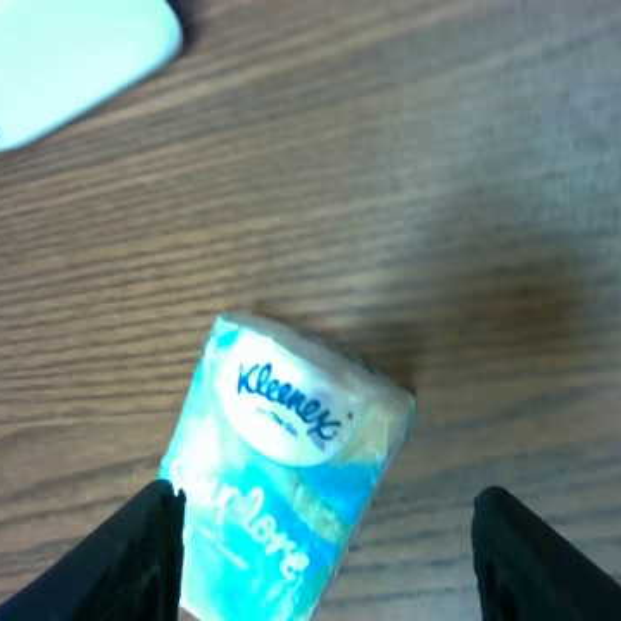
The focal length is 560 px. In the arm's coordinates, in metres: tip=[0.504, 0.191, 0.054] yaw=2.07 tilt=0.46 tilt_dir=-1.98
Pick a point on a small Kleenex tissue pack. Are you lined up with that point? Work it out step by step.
Small Kleenex tissue pack: pixel (292, 428)
Spot straight below the gripper: (390, 445)
Error right in the image ≈ -0.021 m
Error up in the image ≈ 0.005 m
Image right, in the arm's axes = (cos(yaw), sin(yaw)) = (cos(2.07), sin(2.07)) = (-0.479, 0.878)
Image up, in the arm's axes = (-sin(yaw), cos(yaw)) = (-0.878, -0.479)
Move = error right × image right + error up × image up = -0.021 × (-0.479, 0.878) + 0.005 × (-0.878, -0.479) = (0.006, -0.021) m
Goal = tip + move = (0.504, 0.191) + (0.006, -0.021) = (0.510, 0.170) m
Length of the move = √(0.006² + (-0.021)²) = 0.022 m
Lined up (within 0.02 m)? 0.022 ≥ 0.02, so no
